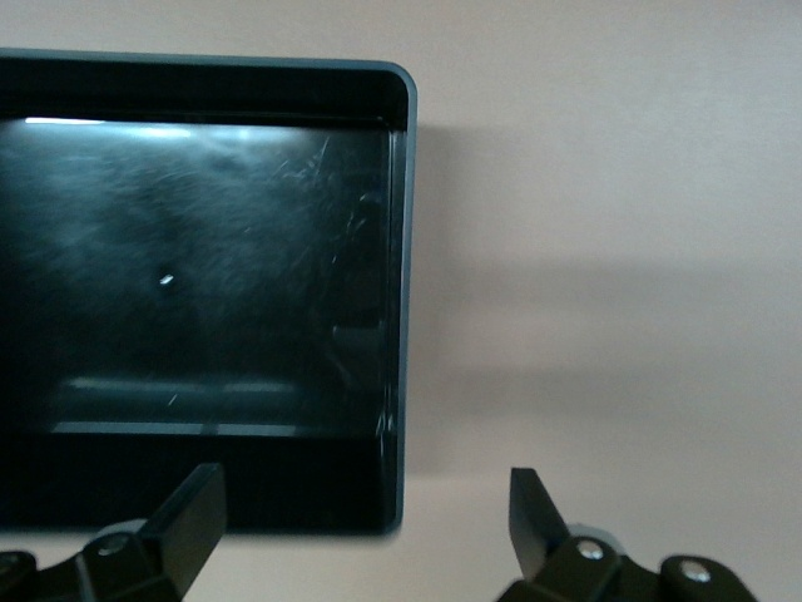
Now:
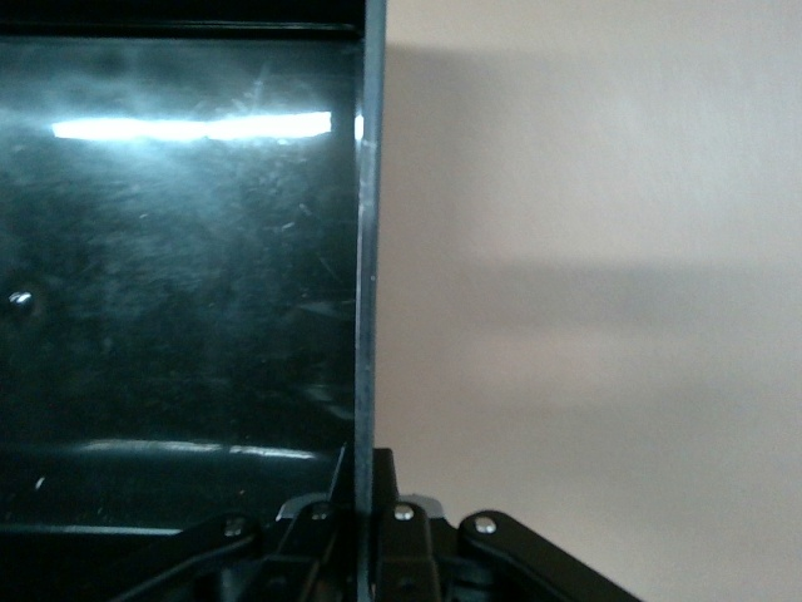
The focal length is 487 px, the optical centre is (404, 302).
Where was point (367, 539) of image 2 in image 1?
on the gripper
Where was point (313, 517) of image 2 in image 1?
on the gripper
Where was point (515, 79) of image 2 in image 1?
[489, 145]
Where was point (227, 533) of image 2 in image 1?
on the gripper
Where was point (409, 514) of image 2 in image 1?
on the gripper
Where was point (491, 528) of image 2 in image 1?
on the gripper
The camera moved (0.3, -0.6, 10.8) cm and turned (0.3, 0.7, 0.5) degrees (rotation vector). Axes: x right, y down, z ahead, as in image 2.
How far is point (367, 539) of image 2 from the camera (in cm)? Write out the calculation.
Match in image 1: it moves with the camera, so can't triangulate
Depth by eye ≈ 11.7 cm
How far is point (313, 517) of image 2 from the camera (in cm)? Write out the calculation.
Match in image 1: it moves with the camera, so can't triangulate
Depth by eye ≈ 11.6 cm
